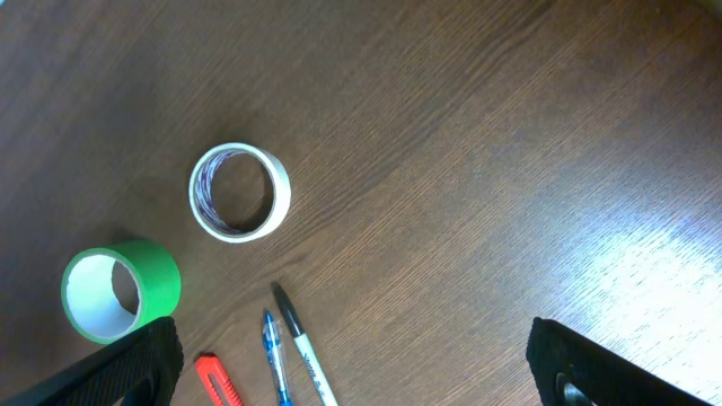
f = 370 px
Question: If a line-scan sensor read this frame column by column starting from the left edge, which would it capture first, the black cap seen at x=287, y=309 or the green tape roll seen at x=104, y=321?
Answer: The green tape roll

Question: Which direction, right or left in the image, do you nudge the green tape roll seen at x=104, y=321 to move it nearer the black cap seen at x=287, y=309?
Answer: Right

